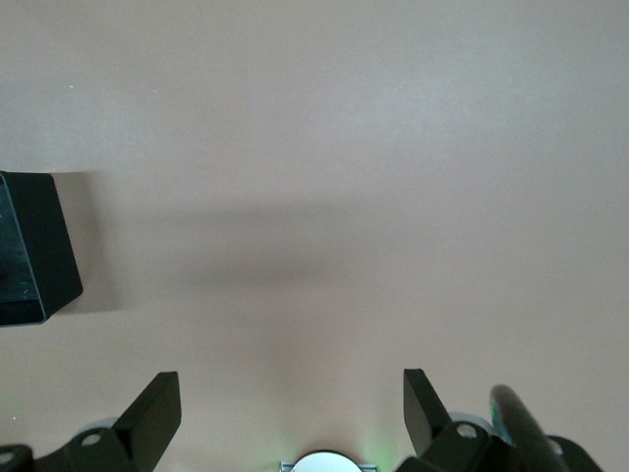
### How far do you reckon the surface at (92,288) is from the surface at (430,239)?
60.5 cm

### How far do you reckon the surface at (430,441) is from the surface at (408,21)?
56.9 cm

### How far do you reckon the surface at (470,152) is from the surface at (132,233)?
57.1 cm

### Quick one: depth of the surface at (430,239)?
60.8 cm

